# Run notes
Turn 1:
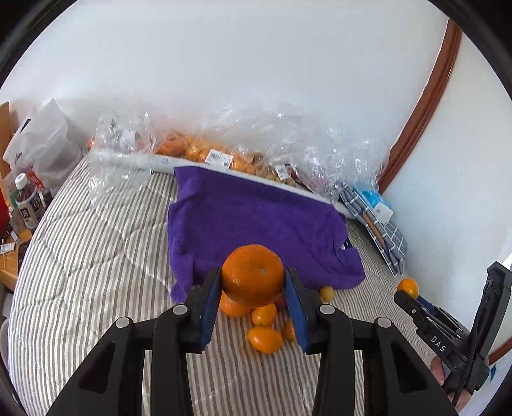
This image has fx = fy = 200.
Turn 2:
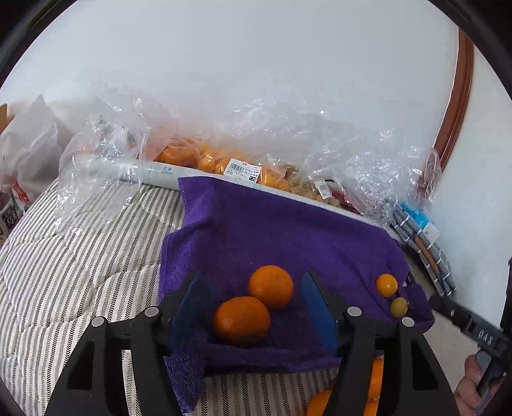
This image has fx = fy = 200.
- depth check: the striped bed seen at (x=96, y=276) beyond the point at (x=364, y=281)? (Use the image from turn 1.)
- No
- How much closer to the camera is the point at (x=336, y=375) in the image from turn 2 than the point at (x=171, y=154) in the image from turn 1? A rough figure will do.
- 10 in
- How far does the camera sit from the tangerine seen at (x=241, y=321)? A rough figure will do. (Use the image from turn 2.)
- Approx. 5 in
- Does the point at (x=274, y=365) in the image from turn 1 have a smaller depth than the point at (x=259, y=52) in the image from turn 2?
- Yes
